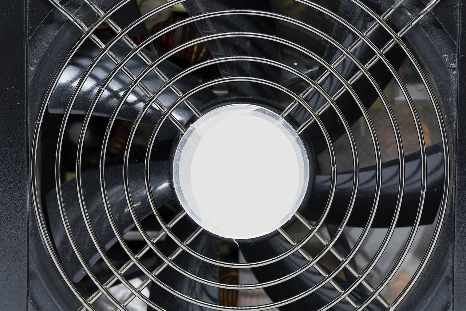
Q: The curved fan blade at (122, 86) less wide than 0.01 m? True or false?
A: false
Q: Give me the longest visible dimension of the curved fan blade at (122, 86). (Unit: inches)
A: 1.8 in
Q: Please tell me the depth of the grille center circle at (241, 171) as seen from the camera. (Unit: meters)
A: 0.167 m
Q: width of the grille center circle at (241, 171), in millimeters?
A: 36 mm
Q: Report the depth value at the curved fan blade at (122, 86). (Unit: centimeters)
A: 18.1 cm
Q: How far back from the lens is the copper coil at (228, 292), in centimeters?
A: 22.5 cm
